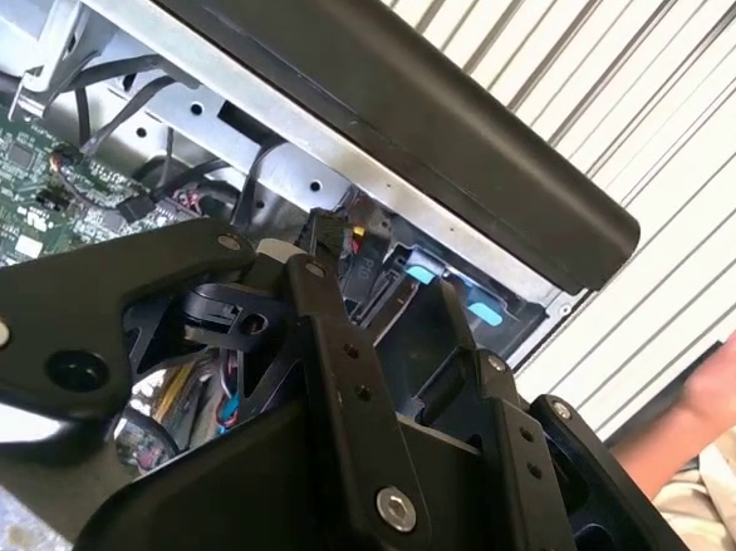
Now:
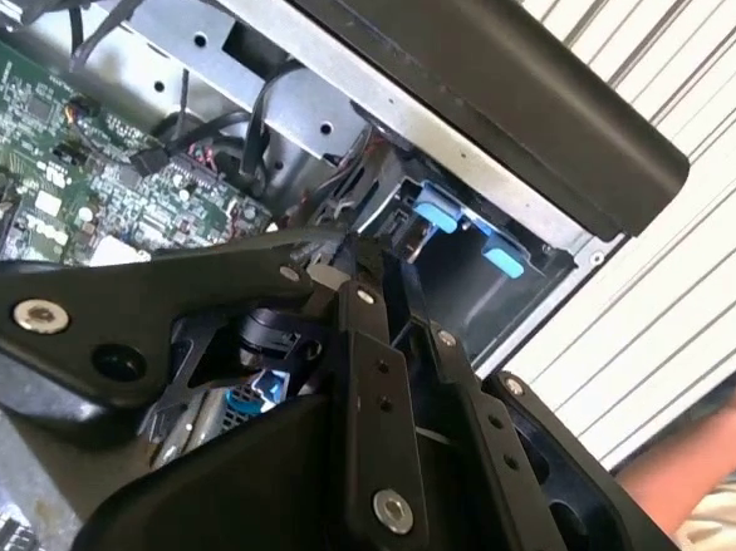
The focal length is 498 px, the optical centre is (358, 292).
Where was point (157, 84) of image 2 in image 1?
[139, 130]
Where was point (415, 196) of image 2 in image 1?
[405, 257]
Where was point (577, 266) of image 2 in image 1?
[548, 316]
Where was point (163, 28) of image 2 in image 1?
[165, 101]
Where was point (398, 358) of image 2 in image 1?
on the gripper
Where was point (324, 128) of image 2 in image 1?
[314, 185]
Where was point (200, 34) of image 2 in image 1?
[196, 103]
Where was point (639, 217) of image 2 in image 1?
[600, 275]
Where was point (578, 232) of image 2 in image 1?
[549, 289]
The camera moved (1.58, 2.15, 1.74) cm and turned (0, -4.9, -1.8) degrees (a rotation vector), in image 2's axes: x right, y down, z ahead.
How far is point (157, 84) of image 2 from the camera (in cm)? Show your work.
Same point in image 1: (139, 130)
Lens distortion: small
With the camera's turn undone = (139, 130) rotated by (0, 4.9, 1.8) degrees = (193, 129)
Shift in y = 129 - 84 = 45 px
Pixels from centre = 129 - 292 = -163 px
Depth = (focal length * move down - pixels from centre * move ahead) / shift = (498 * 2.15 - (-163) * 1.74) / 45 = (1070.7 - (-283.62)) / 45 = 1354.32 / 45 = 30.1 cm
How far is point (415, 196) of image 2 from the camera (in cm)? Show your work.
Same point in image 1: (405, 257)
Lens distortion: small
With the camera's turn undone = (405, 257) rotated by (0, 4.9, 1.8) degrees = (450, 259)
Shift in y = 259 - 196 = 63 px
Pixels from centre = 259 - 292 = -33 px
Depth = (focal length * move down - pixels from centre * move ahead) / shift = (498 * 2.15 - (-33) * 1.74) / 63 = (1070.7 - (-57.42)) / 63 = 1128.12 / 63 = 17.9 cm
